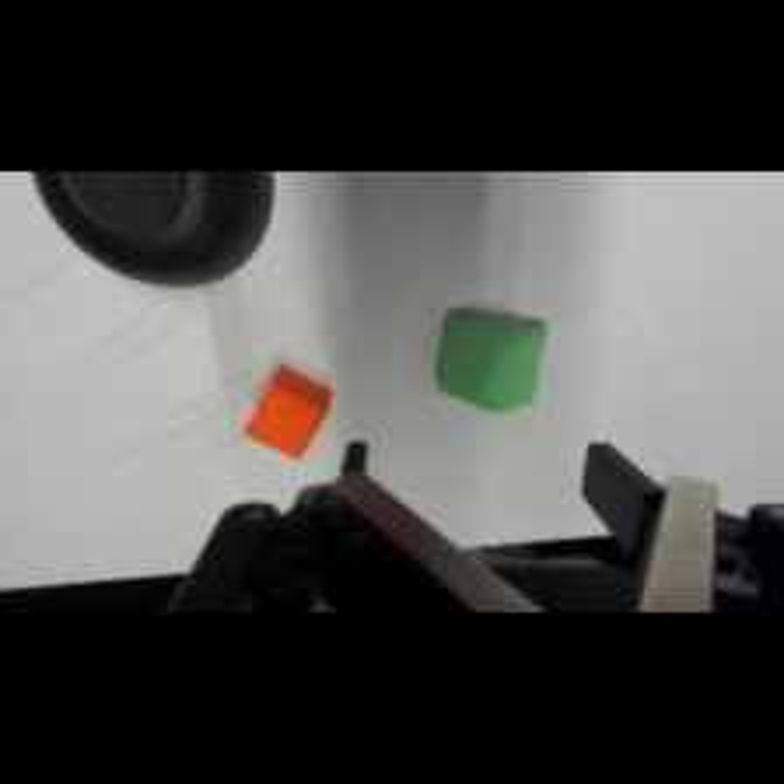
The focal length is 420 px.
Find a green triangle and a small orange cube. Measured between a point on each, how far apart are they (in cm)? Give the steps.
Green triangle: pixel (491, 355), depth ≈ 37.0 cm
Small orange cube: pixel (288, 411), depth ≈ 36.9 cm
Gap across the image ≈ 18.4 cm
Depth gap = 37.0 - 36.9 = 0.1 cm
Total distance = √(gap across the image² + depth gap²) = √(18.4² + 0.1²) = 18.4 cm
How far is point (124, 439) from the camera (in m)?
0.418
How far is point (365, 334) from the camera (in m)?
0.399
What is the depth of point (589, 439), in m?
0.453
